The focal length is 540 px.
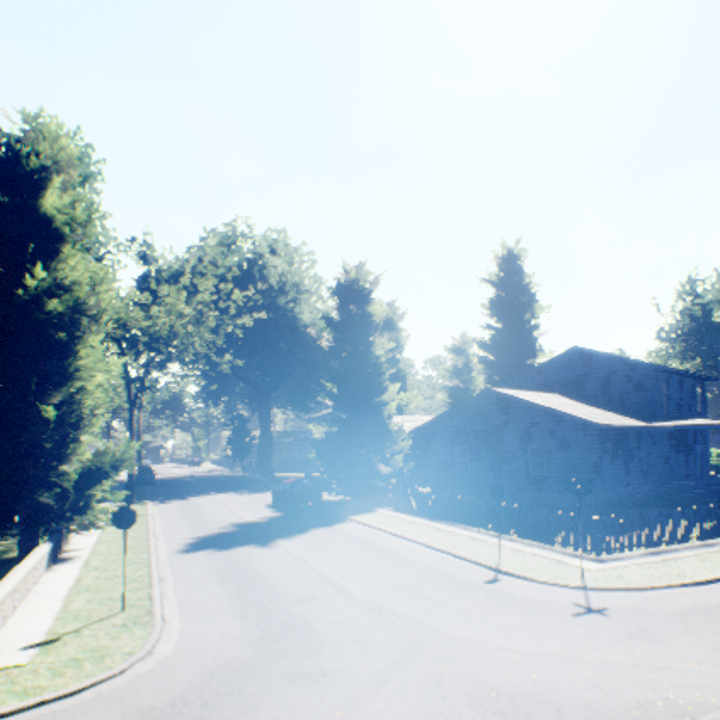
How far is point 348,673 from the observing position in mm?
8497

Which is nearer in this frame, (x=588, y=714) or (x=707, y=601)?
(x=588, y=714)

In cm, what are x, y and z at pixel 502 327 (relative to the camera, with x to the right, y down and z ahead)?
(1543, -318, 5715)

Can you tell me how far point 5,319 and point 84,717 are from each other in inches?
592

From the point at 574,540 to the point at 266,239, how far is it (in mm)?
62760

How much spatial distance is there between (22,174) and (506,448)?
2409cm

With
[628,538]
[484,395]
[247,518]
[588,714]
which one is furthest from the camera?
[484,395]

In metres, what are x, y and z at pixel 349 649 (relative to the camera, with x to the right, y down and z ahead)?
(-0.16, 5.29, 9.52)

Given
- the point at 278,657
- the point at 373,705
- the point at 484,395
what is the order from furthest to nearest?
the point at 484,395, the point at 278,657, the point at 373,705

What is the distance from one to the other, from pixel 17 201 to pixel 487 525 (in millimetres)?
21607

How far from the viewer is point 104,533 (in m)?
24.2

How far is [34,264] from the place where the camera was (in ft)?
68.4

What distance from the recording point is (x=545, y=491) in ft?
87.9

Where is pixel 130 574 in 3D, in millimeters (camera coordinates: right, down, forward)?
(-6588, 6319, 16050)

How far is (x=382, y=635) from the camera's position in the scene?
399 inches

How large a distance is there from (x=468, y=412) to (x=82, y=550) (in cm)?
2003

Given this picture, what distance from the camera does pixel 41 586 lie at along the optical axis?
15.1 meters

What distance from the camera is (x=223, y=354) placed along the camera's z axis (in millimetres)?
63392

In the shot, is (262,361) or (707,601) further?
(262,361)

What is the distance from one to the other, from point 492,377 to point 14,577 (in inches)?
2061

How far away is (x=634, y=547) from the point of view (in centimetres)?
1738

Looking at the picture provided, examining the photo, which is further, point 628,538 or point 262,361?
point 262,361

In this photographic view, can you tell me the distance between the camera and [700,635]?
919 centimetres
